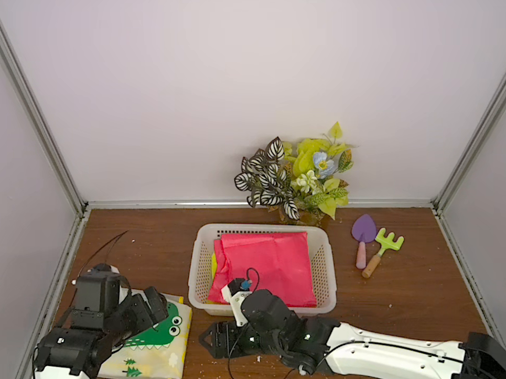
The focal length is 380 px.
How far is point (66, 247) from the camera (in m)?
1.201
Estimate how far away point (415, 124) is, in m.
1.035
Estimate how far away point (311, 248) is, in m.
1.026
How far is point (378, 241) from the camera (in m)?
1.135
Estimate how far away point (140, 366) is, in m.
0.868
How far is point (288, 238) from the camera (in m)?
0.986
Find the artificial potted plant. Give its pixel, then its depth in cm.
(303, 180), 96.0 cm
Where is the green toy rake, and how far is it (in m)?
(385, 241), 1.134 m
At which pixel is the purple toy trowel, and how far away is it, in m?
(364, 229), 1.159 m
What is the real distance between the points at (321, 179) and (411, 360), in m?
0.567
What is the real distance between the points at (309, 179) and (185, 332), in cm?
48.6
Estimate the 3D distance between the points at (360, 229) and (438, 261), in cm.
23.7
